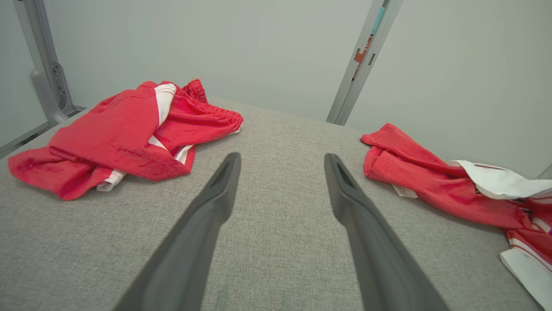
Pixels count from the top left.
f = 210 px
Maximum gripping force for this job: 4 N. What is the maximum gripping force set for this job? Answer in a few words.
4 N
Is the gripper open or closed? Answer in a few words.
It is open.
Give me the depth of the garment seen at (431, 181). (in millimeters) Roughly is fine.
272 millimeters.
Is the point at (48, 33) nearer the camera than the point at (401, 274) is? True or false?
False.
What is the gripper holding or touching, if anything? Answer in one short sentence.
The gripper is not holding anything.
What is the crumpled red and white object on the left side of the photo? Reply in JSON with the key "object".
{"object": "piece of red and white fabric, likely clothing"}
